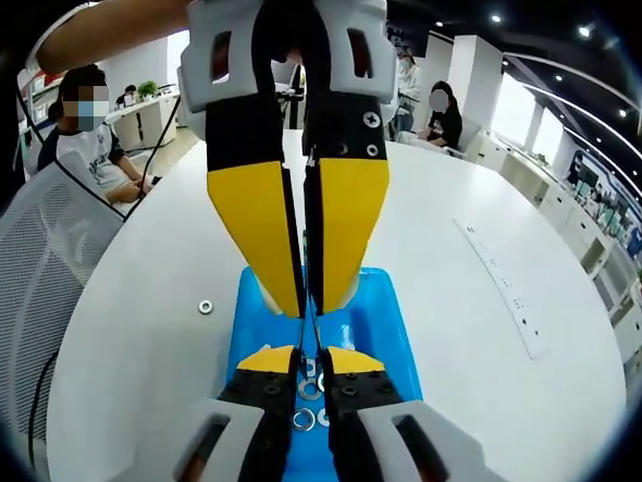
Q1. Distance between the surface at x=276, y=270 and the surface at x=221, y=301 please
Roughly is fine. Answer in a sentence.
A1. A string stretched from the surface at x=276, y=270 to the surface at x=221, y=301 would measure 17 centimeters.

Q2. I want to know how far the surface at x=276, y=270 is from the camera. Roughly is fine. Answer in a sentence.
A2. The camera is separated from the surface at x=276, y=270 by 6 centimeters.

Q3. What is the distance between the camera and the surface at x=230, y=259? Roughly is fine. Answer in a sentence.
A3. The camera's distance to the surface at x=230, y=259 comes out to 25 centimeters.

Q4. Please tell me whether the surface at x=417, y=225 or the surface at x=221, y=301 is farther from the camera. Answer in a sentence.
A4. Of the surface at x=417, y=225 and the surface at x=221, y=301, the one farther from the camera is the surface at x=417, y=225.

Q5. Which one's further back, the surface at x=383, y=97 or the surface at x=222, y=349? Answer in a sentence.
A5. Checking the surface at x=383, y=97 against the surface at x=222, y=349, the farther from the camera turns out to be the surface at x=222, y=349.

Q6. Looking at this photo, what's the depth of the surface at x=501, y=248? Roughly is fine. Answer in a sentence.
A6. In this image, the depth of the surface at x=501, y=248 is roughly 34 centimeters.

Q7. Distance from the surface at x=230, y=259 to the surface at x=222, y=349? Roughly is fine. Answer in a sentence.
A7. Between the surface at x=222, y=349 and the surface at x=230, y=259, the distance is 11 centimeters.

